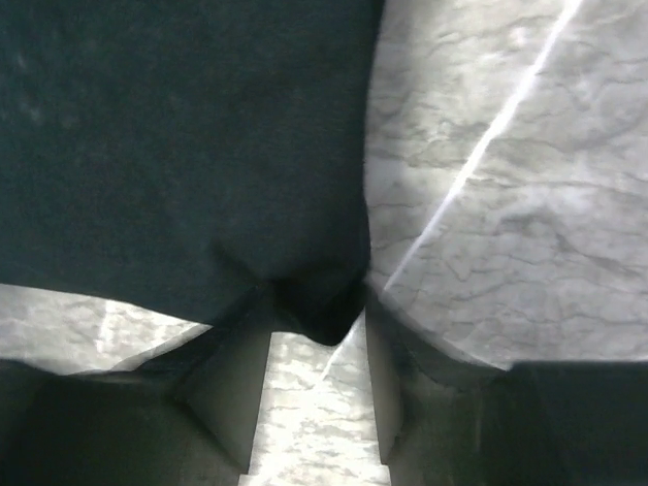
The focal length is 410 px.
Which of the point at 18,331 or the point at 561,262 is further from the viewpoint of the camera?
the point at 18,331

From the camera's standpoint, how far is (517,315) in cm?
13.6

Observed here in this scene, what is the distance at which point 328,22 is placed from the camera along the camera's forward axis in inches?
4.47

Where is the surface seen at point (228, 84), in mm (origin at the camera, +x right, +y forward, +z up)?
(-30, 128, 50)

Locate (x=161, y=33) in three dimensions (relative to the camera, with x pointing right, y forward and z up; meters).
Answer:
(-0.051, 0.128, 0.066)

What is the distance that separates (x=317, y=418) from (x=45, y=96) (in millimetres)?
171

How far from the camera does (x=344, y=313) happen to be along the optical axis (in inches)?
5.92

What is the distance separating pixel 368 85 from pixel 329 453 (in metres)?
0.164

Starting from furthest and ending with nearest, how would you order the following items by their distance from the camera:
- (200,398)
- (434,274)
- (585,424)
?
1. (434,274)
2. (200,398)
3. (585,424)

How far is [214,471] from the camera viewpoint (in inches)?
3.05

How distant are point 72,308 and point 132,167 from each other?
100 millimetres

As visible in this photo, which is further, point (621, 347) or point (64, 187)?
point (64, 187)

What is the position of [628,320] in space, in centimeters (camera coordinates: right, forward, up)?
(9.7, 12.5, -2.5)

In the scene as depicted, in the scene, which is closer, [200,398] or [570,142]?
[200,398]

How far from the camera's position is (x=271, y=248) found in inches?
5.85

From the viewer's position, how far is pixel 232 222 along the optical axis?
15.0 centimetres

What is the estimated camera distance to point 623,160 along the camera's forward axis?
0.109m

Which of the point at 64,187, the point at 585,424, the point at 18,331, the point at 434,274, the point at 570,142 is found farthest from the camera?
the point at 18,331

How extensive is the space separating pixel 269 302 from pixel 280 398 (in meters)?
0.074

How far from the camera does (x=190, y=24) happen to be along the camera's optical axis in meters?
0.124

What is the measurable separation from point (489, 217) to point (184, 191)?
107 millimetres

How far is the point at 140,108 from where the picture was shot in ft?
0.464
